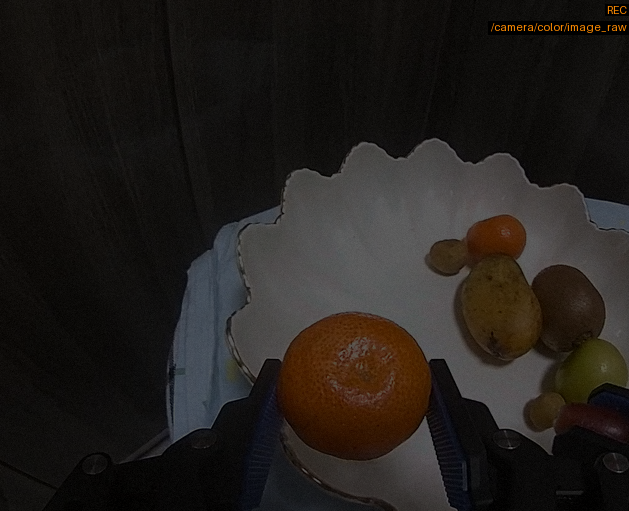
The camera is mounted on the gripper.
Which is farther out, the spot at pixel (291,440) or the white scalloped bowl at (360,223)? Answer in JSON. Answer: {"result": "white scalloped bowl at (360,223)"}
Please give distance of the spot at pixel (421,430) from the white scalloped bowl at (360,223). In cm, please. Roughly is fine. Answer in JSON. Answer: {"result_cm": 15}
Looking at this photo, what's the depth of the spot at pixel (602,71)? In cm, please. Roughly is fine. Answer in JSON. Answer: {"result_cm": 35}
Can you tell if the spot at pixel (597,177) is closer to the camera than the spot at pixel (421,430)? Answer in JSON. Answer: {"result": false}
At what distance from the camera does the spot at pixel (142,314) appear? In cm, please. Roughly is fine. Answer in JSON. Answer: {"result_cm": 40}
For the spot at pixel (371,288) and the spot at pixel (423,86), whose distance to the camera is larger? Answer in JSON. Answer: {"result": "spot at pixel (423,86)"}
